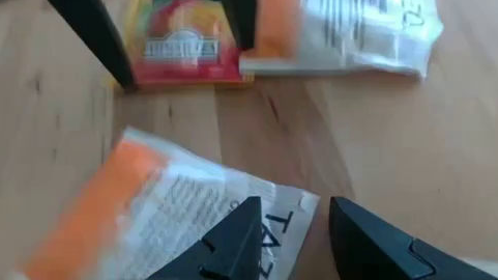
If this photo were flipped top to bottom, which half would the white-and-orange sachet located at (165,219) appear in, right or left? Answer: Left
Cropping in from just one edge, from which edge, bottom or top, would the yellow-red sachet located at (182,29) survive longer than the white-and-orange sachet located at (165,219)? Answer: Bottom
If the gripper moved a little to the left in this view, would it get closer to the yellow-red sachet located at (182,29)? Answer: Yes
